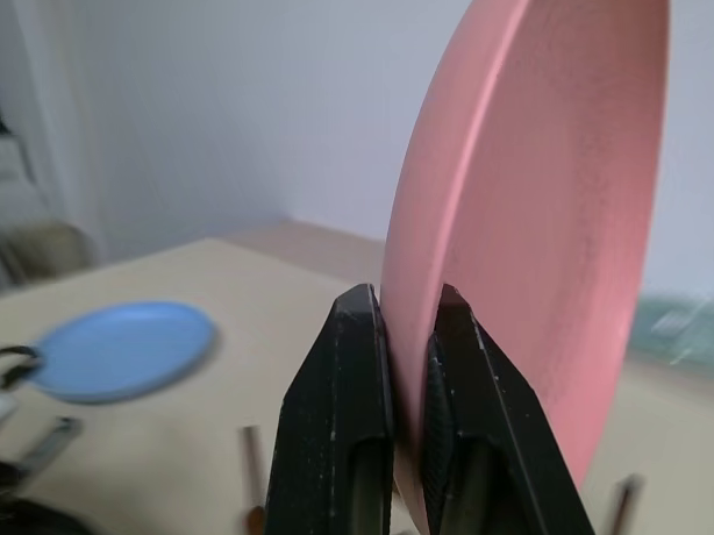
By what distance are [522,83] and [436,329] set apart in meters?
0.083

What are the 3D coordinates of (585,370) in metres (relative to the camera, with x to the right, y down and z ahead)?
(0.096, 0.043, 0.194)

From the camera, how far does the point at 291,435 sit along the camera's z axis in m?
0.060

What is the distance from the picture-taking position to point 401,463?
71mm

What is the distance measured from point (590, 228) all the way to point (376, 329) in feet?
0.493

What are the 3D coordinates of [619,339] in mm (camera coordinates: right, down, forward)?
(115, 31, 202)

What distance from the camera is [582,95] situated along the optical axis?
15.1cm

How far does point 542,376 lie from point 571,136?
0.299 feet

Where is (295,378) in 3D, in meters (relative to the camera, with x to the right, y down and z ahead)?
(-0.009, 0.016, 0.065)

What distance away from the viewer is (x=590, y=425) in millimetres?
190

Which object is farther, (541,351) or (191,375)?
(191,375)

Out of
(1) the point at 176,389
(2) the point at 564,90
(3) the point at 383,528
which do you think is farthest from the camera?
(1) the point at 176,389

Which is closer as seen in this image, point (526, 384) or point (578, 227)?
point (526, 384)

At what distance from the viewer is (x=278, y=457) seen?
2.32 inches

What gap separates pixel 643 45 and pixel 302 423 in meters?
0.167

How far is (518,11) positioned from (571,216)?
0.417 feet

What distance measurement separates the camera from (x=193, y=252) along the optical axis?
2.745 feet

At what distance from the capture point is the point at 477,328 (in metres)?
0.072

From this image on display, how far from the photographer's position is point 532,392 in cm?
6.5

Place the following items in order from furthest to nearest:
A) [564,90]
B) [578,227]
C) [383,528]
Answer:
1. [578,227]
2. [564,90]
3. [383,528]

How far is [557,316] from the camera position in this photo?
0.617ft

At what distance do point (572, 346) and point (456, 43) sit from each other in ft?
0.510

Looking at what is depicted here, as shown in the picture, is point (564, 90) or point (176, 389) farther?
point (176, 389)
